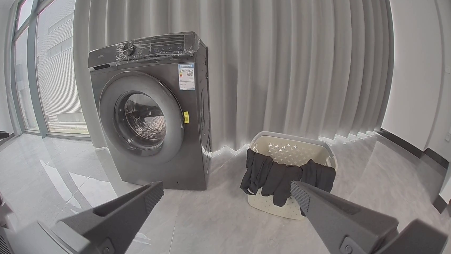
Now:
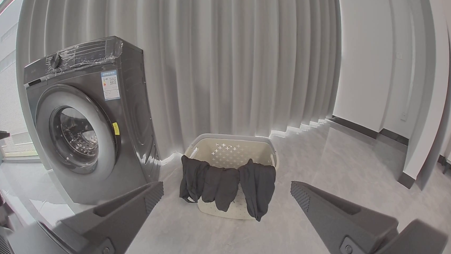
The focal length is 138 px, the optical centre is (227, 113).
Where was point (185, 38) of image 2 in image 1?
[246, 39]
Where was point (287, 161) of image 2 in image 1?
hidden
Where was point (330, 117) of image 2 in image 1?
[378, 129]
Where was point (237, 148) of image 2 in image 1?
[293, 149]
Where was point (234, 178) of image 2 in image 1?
[296, 175]
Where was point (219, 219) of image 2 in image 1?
[266, 215]
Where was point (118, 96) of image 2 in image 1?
[193, 87]
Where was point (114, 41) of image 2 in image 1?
[193, 36]
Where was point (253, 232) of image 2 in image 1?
[297, 231]
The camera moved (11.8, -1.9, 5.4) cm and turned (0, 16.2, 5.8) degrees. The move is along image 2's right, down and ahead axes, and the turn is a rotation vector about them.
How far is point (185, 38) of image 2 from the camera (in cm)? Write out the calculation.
Same point in image 1: (246, 39)
Lens distortion: too large to triangulate
Depth by eye: about 86.4 cm
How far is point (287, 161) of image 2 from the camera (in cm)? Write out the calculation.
Same point in image 1: hidden, so can't triangulate
Depth by eye: about 100.5 cm
